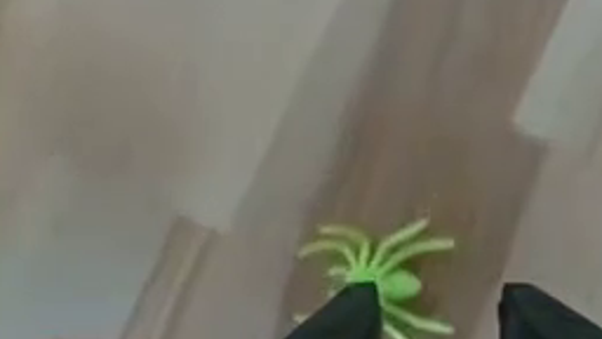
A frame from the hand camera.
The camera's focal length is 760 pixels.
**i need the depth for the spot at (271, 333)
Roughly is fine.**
Estimated at 16 centimetres.

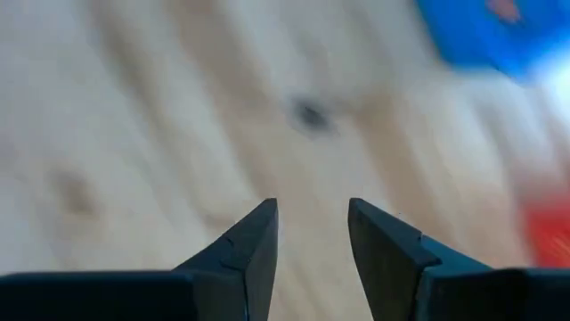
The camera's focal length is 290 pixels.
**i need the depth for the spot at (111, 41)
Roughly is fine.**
Estimated at 19 centimetres.

